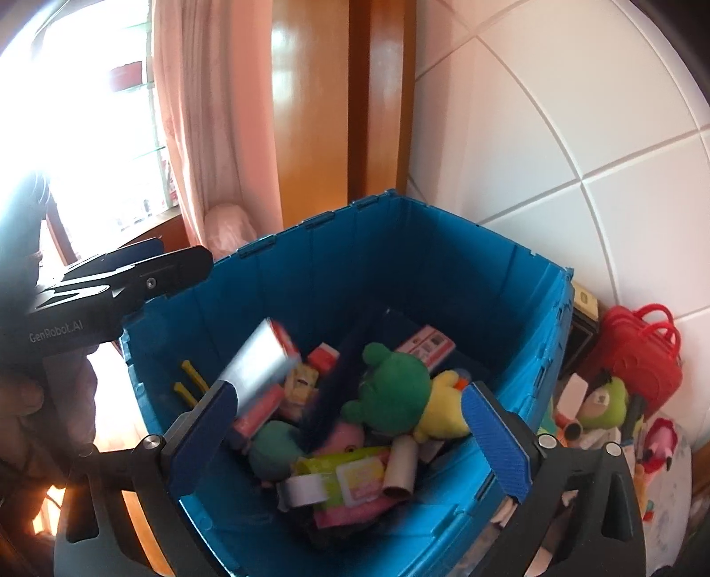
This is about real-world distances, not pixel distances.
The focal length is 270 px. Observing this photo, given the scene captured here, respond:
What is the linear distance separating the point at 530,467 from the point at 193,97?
1.368m

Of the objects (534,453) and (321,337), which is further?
(321,337)

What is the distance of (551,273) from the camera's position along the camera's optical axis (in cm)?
37.7

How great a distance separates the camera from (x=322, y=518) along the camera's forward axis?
0.874 ft

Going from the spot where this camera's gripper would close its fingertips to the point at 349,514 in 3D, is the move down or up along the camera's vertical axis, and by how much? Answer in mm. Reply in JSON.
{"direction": "down", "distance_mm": 231}

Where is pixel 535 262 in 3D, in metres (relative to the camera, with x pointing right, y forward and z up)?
(0.331, 0.394, 0.070)

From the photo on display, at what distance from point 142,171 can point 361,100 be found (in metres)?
1.386

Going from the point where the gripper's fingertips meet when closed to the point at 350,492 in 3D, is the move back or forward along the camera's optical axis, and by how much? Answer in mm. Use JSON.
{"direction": "forward", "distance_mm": 169}

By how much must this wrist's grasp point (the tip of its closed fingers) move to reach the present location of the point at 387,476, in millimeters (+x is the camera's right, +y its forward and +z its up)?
(56, 197, -204)

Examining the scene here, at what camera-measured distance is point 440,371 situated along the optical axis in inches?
21.45

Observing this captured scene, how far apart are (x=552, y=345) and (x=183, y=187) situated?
56.13 inches

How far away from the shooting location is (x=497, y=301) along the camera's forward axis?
479 millimetres

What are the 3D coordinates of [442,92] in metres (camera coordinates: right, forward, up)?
(0.231, 0.485, 0.503)

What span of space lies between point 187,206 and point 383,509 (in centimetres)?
138.7

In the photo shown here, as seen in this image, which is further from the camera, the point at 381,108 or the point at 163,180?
the point at 163,180

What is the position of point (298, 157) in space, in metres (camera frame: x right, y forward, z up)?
(-0.135, 0.700, 0.414)

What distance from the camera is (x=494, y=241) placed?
1.428 ft

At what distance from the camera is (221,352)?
389 mm

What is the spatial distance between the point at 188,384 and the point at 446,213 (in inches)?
21.00

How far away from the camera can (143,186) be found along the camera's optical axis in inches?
47.03

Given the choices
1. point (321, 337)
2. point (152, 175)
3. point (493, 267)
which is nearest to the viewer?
point (493, 267)

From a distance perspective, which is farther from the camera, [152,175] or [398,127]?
[152,175]

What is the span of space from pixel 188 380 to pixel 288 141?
0.674 meters

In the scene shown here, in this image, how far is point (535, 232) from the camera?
1.746ft

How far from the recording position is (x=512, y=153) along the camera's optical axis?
47.1 cm

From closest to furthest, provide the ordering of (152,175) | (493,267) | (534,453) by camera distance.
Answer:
1. (534,453)
2. (493,267)
3. (152,175)

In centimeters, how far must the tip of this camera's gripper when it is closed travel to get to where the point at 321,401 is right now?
31.0
